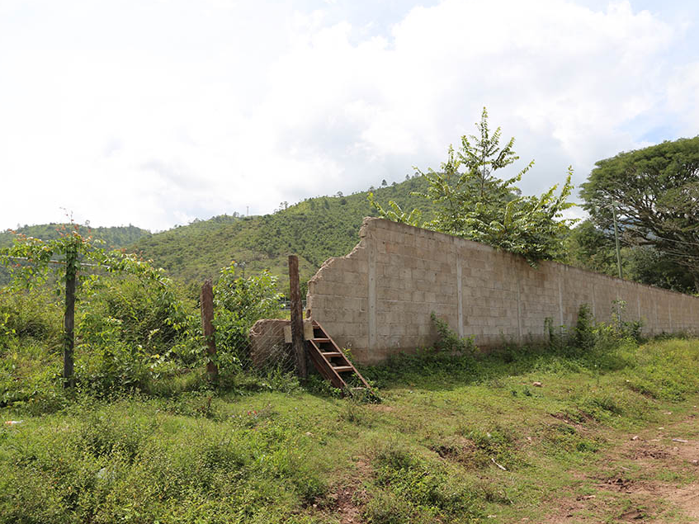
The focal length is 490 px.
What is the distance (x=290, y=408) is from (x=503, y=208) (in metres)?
10.4

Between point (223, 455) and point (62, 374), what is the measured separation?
8.72 feet

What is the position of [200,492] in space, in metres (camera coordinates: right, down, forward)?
(-1.06, 1.65, 3.49)

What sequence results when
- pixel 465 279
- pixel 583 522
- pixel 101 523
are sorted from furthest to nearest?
pixel 465 279
pixel 583 522
pixel 101 523

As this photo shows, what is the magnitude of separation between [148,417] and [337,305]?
3885 mm

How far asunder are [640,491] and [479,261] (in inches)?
268

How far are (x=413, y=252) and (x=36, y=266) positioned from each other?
621cm

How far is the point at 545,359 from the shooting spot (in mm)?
11277

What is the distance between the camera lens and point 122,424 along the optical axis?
418cm

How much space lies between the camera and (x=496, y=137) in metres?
15.5

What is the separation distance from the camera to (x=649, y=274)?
115 feet

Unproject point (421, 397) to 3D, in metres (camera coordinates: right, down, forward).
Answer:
(1.03, 1.95, 6.97)

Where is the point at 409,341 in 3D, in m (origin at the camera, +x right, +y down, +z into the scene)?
(1.14, 1.50, 9.16)

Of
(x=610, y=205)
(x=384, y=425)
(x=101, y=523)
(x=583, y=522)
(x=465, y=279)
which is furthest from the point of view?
(x=610, y=205)

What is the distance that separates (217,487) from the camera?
3.59 m

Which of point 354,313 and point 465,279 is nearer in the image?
point 354,313

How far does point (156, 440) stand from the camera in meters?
3.99

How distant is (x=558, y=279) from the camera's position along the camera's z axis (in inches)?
561

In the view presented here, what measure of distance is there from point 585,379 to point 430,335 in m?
3.43

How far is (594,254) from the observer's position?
32196mm

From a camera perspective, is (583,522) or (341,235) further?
(341,235)

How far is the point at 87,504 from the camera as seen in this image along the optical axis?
3.16 metres

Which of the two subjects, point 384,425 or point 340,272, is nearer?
point 384,425
